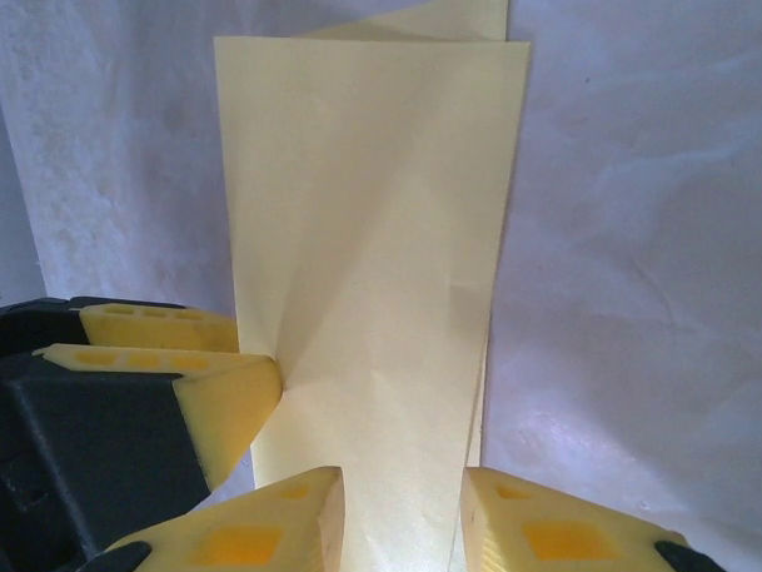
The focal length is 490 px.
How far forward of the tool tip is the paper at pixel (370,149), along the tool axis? About 0.065 m, forward only.
